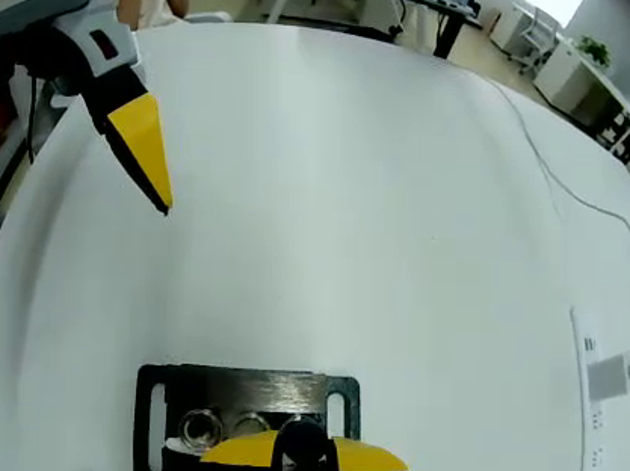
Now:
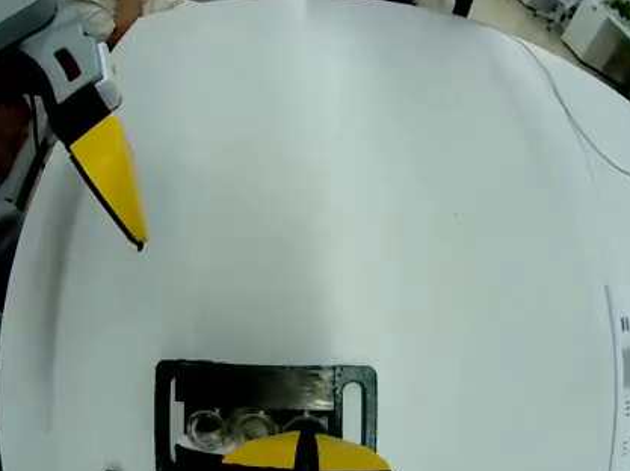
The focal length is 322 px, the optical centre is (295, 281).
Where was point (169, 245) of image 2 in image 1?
[158, 245]
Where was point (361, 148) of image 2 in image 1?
[345, 173]
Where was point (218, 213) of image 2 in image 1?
[207, 222]
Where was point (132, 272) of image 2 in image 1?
[115, 269]
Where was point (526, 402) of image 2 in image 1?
[498, 412]
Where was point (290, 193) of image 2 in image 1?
[278, 209]
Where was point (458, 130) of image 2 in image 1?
[434, 163]
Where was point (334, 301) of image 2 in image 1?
[317, 312]
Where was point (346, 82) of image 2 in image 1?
[333, 111]
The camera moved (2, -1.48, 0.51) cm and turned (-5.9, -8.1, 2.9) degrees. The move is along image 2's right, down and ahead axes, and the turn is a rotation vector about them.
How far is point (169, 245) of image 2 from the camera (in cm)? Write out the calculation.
Match in image 1: (158, 245)
Lens distortion: too large to triangulate
Depth by eye ≈ 21.4 cm
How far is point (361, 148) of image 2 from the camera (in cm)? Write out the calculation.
Match in image 1: (345, 173)
Lens distortion: too large to triangulate
Depth by eye ≈ 23.5 cm
